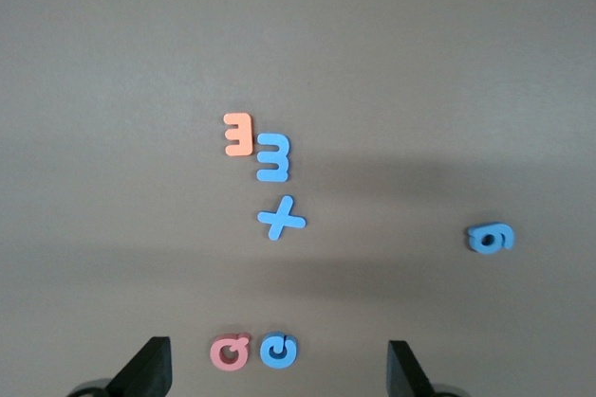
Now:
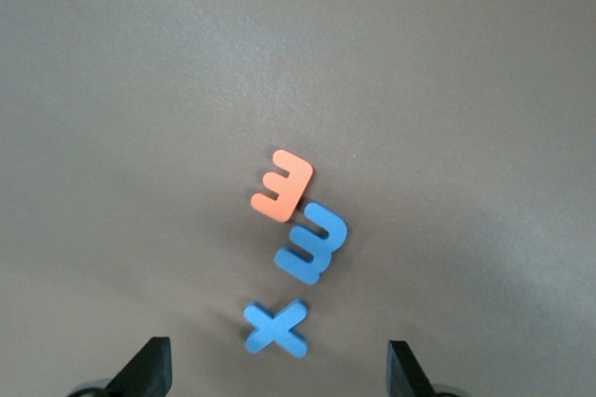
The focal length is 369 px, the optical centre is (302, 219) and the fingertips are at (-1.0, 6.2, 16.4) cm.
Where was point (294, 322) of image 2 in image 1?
[288, 208]
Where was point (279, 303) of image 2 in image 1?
[275, 203]
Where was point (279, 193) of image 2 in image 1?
[239, 139]
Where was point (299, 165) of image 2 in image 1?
[241, 117]
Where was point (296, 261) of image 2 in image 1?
[270, 171]
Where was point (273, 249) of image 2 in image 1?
[254, 173]
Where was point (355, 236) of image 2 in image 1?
[295, 140]
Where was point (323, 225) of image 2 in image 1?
[272, 143]
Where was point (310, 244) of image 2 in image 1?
[272, 158]
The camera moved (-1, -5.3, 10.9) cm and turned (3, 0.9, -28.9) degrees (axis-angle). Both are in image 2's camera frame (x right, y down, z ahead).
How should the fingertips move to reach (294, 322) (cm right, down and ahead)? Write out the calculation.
Same point in image 1: (288, 208)
Lens distortion: small
Corrected for the turn = (288, 208) rotated by (-3, -0.9, 28.9) degrees = (285, 220)
Parallax in y = 220 − 322 = -102 px
Pixels from centre = 220 − 219 = 1 px
Depth = (focal length × move down − pixels from centre × move ahead) / parallax = (369 × (-5.3) − 1 × 10.9) / (-102) = (-1955.7 − 10.9) / (-102) = -1966.6 / (-102) = 19.3 cm
Right of the camera = (x − centre x) × depth / focal length = (294 − 302) × 19.3 / 369 = -0.4 cm
Down from the camera = (y − centre y) × depth / focal length = (322 − 219) × 19.3 / 369 = 5.4 cm
Offset = (right, down, depth) − fingertips = (-0.4, 5.4, 19.3) − (-1.0, 6.2, 16.4) = (0.6, -0.8, 2.9) cm
Between the fingers? no
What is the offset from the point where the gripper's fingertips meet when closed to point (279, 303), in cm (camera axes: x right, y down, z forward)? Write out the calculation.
Same point in image 1: (275, 203)
Lens distortion: small
Corrected for the turn = (275, 203) rotated by (-3, -0.9, 28.9) degrees = (276, 209)
Parallax in y = 209 − 303 = -94 px
Pixels from centre = 209 − 219 = -10 px
Depth = (focal length × move down − pixels from centre × move ahead) / parallax = (369 × (-5.3) − (-10) × 10.9) / (-94) = (-1955.7 − (-109)) / (-94) = -1846.7 / (-94) = 19.6 cm
Right of the camera = (x − centre x) × depth / focal length = (279 − 302) × 19.6 / 369 = -1.2 cm
Down from the camera = (y − centre y) × depth / focal length = (303 − 219) × 19.6 / 369 = 4.5 cm
Offset = (right, down, depth) − fingertips = (-1.2, 4.5, 19.6) − (-1.0, 6.2, 16.4) = (-0.2, -1.7, 3.2) cm
Between the fingers? no
